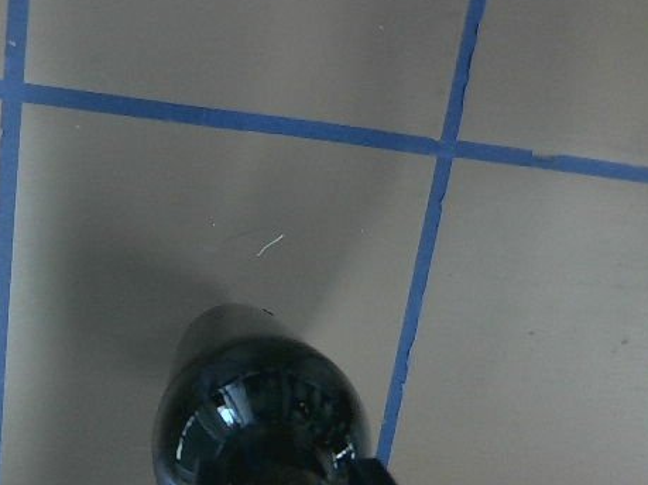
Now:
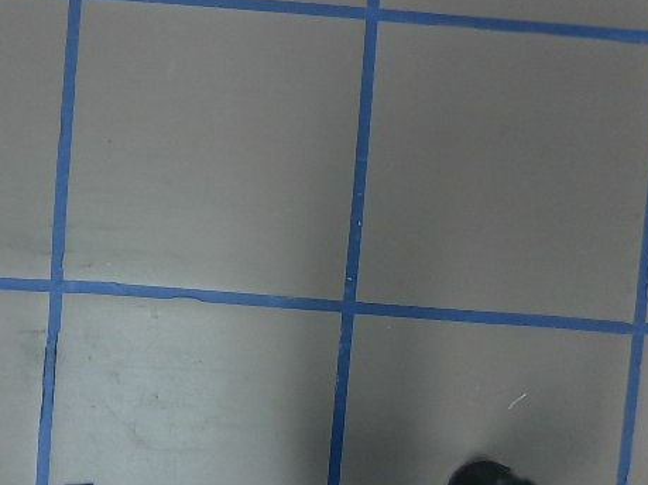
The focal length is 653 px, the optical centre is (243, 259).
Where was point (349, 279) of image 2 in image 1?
[12, 45]
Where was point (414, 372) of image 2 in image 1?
[118, 197]
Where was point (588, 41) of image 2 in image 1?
out of view
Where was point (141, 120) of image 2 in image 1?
out of view
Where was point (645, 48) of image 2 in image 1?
out of view
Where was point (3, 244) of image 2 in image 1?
out of view
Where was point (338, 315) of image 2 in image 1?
out of view
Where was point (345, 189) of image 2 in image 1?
out of view
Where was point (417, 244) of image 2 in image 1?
out of view
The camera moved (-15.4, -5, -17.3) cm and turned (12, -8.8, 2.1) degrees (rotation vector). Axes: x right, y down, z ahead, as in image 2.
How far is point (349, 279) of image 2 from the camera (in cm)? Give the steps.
Same point in image 1: (12, 45)
Lens distortion: small
With the camera's turn undone = (12, 45) rotated by (-12, 8.8, -2.1) degrees = (123, 200)
Shift in x = 123 − 349 = -226 px
Pixels from centre = 123 − 243 = -120 px
Depth = (focal length × move right − pixels from centre × move ahead) ÷ shift = (653 × (-15.4) − (-120) × (-17.3)) ÷ (-226) = (-10056.2 − 2076) ÷ (-226) = -12132.2 ÷ (-226) = 53.7 cm
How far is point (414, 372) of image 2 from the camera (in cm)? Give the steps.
Same point in image 1: (118, 197)
Lens distortion: small
With the camera's turn undone = (118, 197) rotated by (-12, 8.8, -2.1) degrees = (220, 337)
Shift in x = 220 − 414 = -194 px
Pixels from centre = 220 − 243 = -23 px
Depth = (focal length × move right − pixels from centre × move ahead) ÷ shift = (653 × (-15.4) − (-23) × (-17.3)) ÷ (-194) = (-10056.2 − 397.9) ÷ (-194) = -10454.1 ÷ (-194) = 53.9 cm
